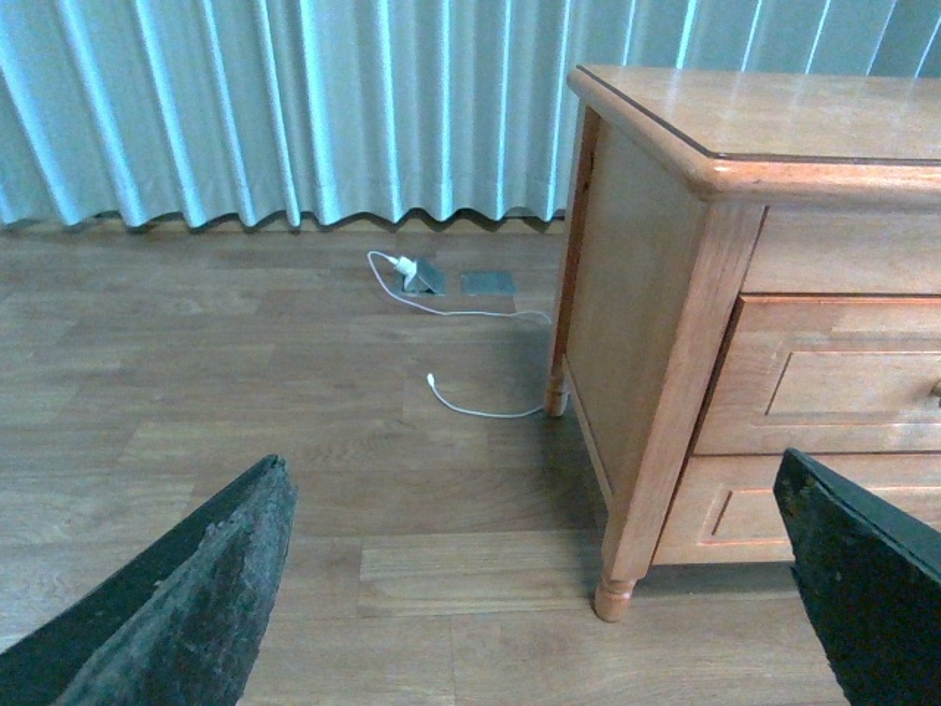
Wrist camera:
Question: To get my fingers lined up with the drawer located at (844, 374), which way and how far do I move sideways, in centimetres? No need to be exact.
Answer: 28cm to the right.

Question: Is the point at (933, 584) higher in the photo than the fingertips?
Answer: No.

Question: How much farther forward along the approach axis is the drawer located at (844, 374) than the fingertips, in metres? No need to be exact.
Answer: ~0.31m.

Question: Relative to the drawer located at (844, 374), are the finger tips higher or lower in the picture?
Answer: Lower.

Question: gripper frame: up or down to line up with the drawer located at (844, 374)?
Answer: Down.

